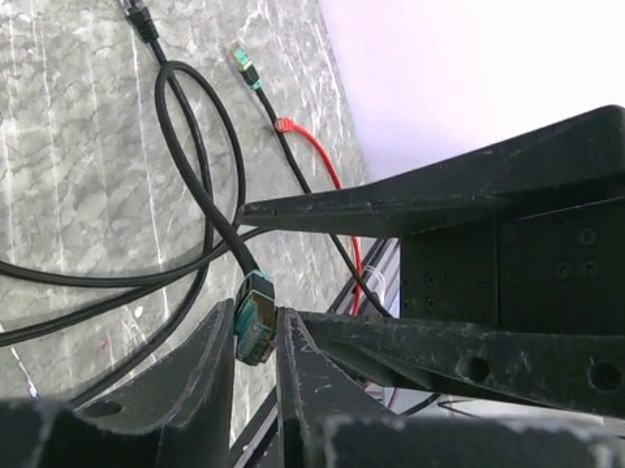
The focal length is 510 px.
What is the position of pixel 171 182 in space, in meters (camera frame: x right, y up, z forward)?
(-0.104, 0.038, 0.370)

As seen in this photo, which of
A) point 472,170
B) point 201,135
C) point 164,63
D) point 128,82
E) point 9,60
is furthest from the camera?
point 201,135

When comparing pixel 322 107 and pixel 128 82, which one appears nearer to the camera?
pixel 128 82

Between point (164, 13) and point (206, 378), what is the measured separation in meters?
0.381

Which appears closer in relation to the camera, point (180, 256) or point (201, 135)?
point (180, 256)

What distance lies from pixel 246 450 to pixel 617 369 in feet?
1.076

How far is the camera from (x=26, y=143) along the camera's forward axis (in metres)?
0.269

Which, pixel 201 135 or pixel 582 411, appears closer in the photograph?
pixel 582 411

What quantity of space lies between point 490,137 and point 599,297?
63.5cm

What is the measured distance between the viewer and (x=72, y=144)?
0.972 feet

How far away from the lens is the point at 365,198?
6.69 inches

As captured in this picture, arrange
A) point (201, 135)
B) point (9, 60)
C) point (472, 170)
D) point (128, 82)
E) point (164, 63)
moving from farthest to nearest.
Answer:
point (201, 135) > point (164, 63) > point (128, 82) > point (9, 60) > point (472, 170)

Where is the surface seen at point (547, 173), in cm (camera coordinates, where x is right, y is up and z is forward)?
(6.8, 1.7, 15.3)

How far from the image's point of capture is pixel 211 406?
0.289ft

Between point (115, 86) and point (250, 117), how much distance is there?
0.557ft

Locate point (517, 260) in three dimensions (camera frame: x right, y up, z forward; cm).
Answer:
(6.8, -0.9, 17.3)

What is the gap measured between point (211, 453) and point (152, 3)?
1.253 feet

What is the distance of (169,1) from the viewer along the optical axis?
0.406 m

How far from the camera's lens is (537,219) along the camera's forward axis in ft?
0.558

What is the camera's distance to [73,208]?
0.949 feet

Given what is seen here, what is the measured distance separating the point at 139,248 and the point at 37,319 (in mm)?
88

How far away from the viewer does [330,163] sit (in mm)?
625

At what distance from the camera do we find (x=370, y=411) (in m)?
0.078
